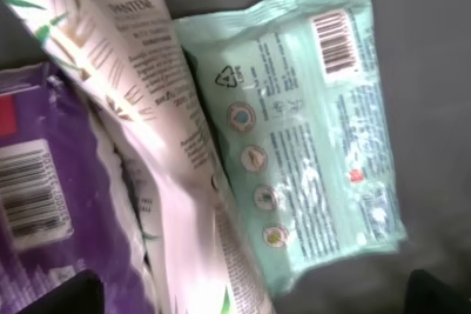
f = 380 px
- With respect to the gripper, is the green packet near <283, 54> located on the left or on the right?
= right
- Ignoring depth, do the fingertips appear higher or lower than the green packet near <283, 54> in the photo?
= Lower
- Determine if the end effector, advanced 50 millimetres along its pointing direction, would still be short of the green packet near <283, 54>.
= Yes
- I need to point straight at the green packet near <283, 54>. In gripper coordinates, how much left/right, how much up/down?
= 16 millimetres to the right, then 39 millimetres up
